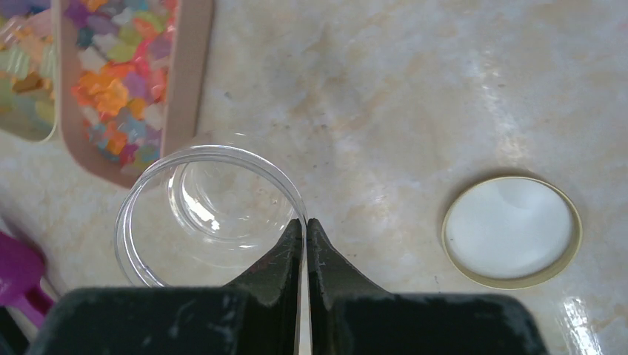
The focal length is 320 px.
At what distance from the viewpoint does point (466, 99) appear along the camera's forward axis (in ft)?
0.698

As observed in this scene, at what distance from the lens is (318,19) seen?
0.224 metres

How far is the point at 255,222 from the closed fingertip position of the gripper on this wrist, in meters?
0.059

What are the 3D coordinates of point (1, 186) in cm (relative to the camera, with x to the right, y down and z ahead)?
(-36.2, 0.8, 36.7)

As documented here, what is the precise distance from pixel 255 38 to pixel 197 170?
116mm

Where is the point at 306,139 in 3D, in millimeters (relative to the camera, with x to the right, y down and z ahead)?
(-6, -32, 251)

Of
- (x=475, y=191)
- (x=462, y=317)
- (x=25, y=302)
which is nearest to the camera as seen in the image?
(x=462, y=317)

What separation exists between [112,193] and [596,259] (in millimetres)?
415

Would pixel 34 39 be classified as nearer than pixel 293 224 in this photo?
No

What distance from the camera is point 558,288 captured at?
0.756 ft

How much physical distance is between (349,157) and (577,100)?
148 millimetres

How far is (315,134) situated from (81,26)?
19.6cm

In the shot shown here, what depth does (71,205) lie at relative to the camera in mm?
345

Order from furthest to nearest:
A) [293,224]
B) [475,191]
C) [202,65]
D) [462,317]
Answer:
1. [202,65]
2. [475,191]
3. [293,224]
4. [462,317]

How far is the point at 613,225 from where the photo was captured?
0.688 ft

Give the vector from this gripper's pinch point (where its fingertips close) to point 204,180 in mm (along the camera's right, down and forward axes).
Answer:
(-61, -20, 41)

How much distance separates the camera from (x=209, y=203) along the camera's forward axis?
7.64 inches

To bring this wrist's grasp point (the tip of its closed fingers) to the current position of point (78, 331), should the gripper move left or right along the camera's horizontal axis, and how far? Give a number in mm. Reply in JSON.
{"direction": "left", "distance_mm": 19}

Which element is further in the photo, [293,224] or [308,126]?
[308,126]

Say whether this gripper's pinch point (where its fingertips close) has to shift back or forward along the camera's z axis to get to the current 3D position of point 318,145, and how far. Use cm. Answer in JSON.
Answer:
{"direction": "forward", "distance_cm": 10.1}

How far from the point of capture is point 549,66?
0.195m

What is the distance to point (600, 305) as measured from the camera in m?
0.226

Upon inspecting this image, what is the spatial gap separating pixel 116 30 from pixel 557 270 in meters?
0.365

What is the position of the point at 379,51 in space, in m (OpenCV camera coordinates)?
(0.045, -0.088, 0.219)

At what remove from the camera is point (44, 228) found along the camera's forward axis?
14.49 inches

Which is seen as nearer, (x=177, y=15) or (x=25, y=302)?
(x=177, y=15)

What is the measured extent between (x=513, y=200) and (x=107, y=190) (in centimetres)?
36.5
